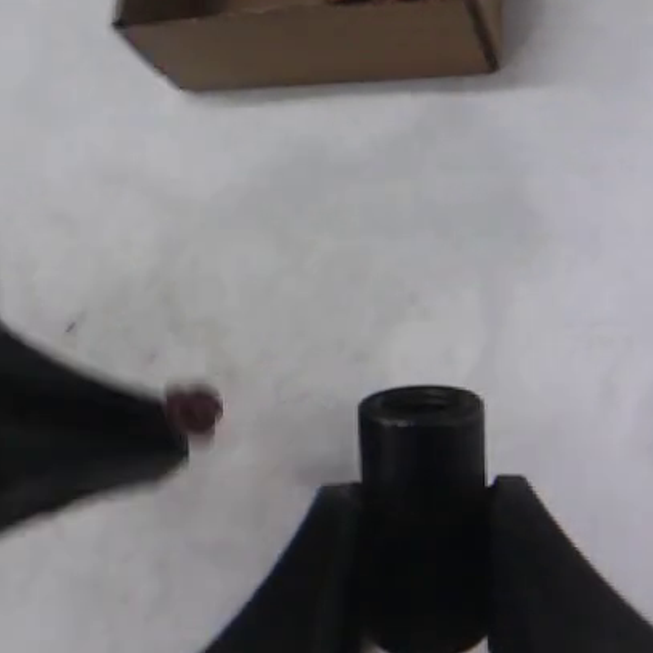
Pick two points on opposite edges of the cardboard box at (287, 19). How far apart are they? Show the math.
Real size ≈ 15.5 cm
Edge pixels: (113, 19), (501, 19)
Size in pixels = 501 − 113 = 388 px
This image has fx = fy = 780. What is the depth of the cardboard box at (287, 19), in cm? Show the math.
Distance = focal length × real size / size in pixels = 780 × 15.5 / 388 = 31.2 cm
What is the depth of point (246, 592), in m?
0.284
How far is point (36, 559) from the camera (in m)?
0.314
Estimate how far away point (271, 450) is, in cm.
29.7
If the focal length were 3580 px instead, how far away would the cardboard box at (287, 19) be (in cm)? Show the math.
Distance = focal length × real size / size in pixels = 3580 × 15.5 / 388 = 143.0 cm
